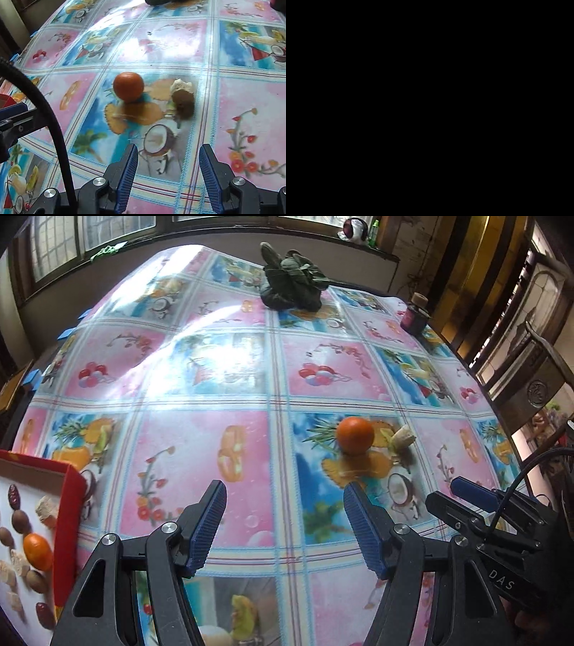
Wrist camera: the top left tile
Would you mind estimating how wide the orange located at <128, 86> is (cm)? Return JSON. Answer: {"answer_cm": 3.5}
